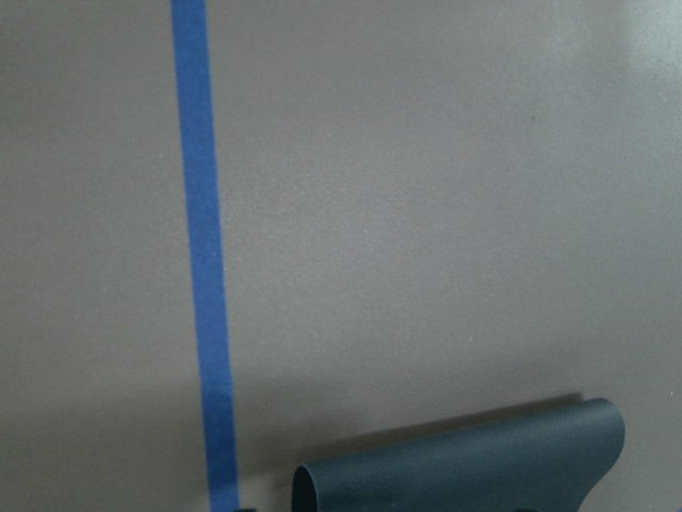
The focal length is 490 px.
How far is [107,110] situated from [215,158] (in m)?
0.033

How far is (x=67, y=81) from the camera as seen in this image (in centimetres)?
13.5

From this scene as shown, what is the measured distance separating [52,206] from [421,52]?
0.139 meters

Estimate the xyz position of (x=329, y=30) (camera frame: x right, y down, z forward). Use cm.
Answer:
(-0.4, -7.7, 17.0)

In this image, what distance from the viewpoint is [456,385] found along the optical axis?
0.717 ft

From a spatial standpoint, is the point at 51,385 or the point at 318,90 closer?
the point at 51,385

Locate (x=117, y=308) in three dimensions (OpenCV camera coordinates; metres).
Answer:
(-0.067, 0.016, 0.148)

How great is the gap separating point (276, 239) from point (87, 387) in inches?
2.90

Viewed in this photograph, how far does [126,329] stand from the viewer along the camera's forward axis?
0.492 feet

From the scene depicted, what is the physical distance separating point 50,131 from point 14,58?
20mm

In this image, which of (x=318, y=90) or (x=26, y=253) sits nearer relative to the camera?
(x=26, y=253)

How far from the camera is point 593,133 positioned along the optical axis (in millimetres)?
241

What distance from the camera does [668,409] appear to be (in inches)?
12.09

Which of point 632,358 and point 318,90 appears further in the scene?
point 632,358

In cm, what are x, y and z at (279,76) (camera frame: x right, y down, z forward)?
(-2.1, -5.9, 16.4)

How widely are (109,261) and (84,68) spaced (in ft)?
0.179

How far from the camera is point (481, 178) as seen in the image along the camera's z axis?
0.211 meters

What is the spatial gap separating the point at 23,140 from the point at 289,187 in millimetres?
78

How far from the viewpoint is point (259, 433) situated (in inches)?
6.94

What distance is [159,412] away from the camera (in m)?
0.158

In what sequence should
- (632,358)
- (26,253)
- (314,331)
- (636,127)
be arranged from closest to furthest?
(26,253)
(314,331)
(636,127)
(632,358)

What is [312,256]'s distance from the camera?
178mm

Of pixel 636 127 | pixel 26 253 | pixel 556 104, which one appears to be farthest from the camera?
pixel 636 127
